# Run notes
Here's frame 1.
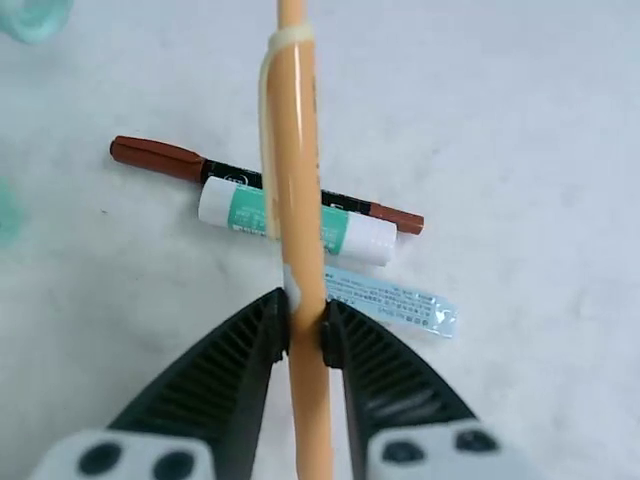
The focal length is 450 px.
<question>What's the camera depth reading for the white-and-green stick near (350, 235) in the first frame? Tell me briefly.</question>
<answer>About 18.7 cm from the camera.</answer>
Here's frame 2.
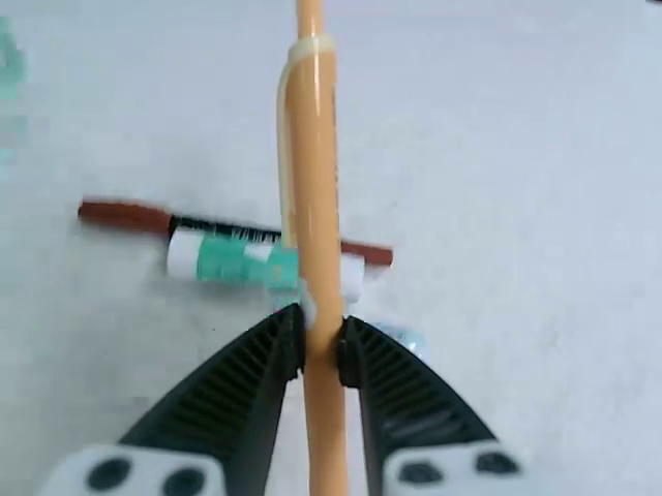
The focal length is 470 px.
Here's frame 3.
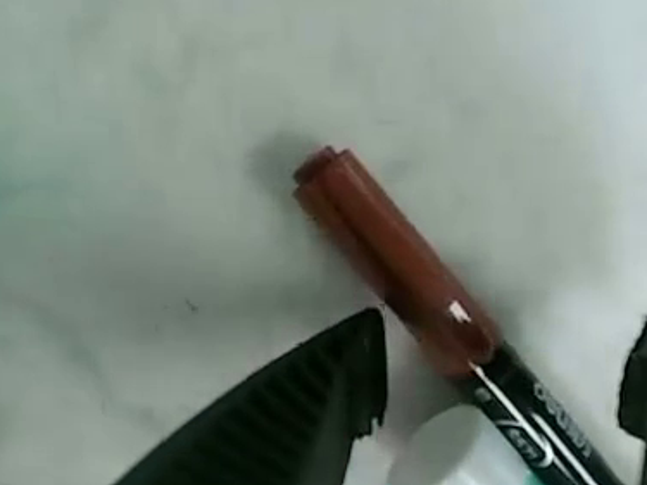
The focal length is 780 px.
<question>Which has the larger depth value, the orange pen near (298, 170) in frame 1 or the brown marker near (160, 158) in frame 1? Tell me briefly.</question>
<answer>It would be the brown marker.</answer>
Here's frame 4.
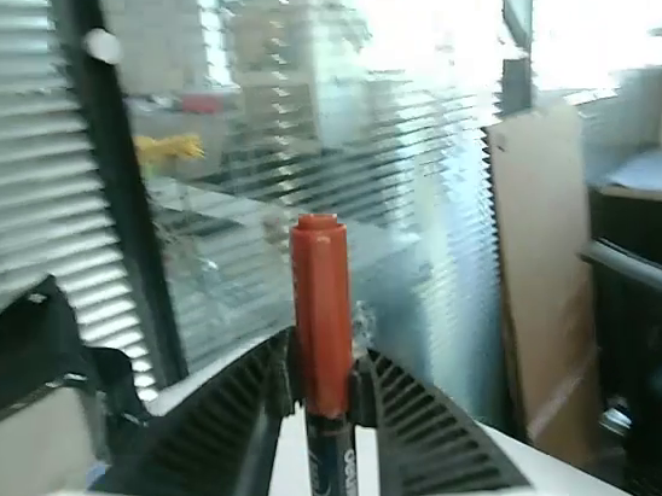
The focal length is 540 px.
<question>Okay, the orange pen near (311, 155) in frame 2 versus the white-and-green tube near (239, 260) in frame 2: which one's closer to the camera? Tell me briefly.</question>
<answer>Going with the orange pen.</answer>
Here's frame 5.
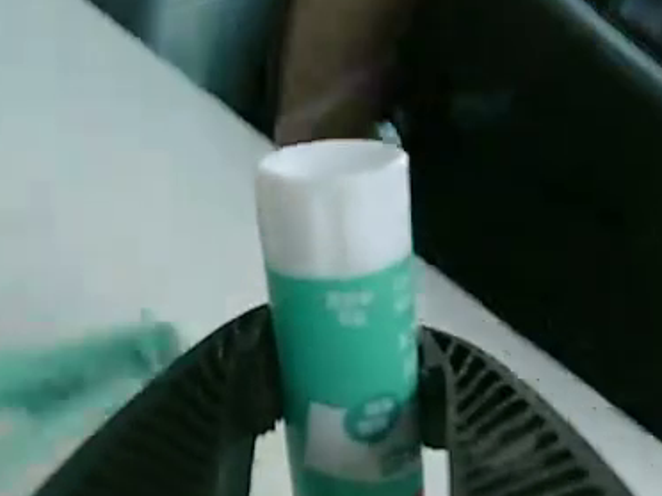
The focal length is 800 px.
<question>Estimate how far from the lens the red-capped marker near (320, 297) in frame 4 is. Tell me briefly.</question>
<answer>I'd say 12.4 cm.</answer>
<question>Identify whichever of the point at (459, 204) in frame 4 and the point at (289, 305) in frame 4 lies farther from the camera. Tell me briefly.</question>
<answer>It would be the point at (459, 204) in frame 4.</answer>
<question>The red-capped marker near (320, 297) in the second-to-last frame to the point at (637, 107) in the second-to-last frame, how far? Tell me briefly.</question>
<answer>Close to 165.3 cm.</answer>
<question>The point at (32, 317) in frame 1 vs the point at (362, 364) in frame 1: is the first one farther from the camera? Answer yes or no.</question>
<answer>yes</answer>
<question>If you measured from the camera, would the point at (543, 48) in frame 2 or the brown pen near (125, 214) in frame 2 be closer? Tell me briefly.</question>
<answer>The brown pen near (125, 214) in frame 2 sits closer.</answer>
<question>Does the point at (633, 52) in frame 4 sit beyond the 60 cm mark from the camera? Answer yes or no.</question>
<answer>yes</answer>
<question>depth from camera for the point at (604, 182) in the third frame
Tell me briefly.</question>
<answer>Somewhere near 15.3 cm.</answer>
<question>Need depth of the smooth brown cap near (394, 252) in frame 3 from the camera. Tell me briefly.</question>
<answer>13.7 cm or so.</answer>
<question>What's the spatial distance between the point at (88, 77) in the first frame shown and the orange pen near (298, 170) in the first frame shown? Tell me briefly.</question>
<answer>roughly 16.4 cm</answer>
